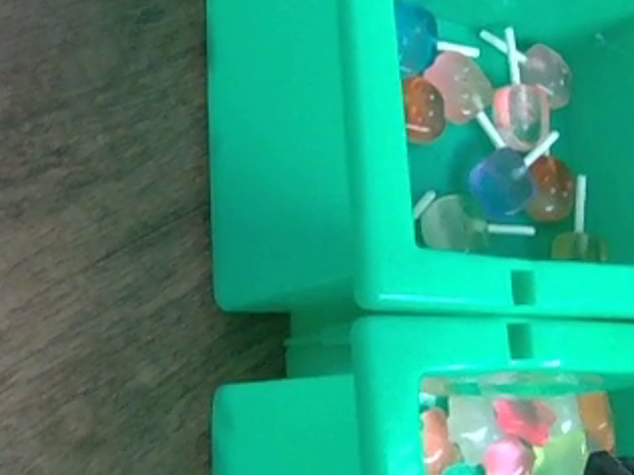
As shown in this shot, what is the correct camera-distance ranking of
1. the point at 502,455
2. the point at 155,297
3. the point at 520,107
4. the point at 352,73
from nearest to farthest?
1. the point at 352,73
2. the point at 155,297
3. the point at 502,455
4. the point at 520,107

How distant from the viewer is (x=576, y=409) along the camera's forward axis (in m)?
0.255

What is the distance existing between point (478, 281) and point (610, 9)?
0.535 ft

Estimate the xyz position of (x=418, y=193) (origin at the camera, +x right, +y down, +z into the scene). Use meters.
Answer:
(0.030, -0.014, 0.244)

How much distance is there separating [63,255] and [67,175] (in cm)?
2.0

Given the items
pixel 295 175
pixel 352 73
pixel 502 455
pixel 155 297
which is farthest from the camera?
pixel 502 455

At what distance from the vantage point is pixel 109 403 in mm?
182

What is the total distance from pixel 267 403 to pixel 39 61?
0.100 metres

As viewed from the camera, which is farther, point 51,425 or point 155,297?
point 155,297

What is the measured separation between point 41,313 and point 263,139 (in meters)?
0.065

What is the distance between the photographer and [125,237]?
0.632 ft

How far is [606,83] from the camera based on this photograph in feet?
0.923

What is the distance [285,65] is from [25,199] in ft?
0.225

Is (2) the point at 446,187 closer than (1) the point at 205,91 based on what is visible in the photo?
No

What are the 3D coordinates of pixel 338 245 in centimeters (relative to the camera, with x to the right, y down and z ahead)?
(0.4, 0.1, 15.5)

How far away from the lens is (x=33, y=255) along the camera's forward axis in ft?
0.586

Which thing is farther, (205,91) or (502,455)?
(502,455)

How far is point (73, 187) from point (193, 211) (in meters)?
0.033

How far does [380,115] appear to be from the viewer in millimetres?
139

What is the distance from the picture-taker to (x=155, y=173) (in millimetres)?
201

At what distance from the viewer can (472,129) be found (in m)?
0.263

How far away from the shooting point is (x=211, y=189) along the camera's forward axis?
20.9 cm

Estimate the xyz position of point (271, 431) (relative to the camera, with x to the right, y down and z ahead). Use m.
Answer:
(-0.010, 0.042, 0.170)
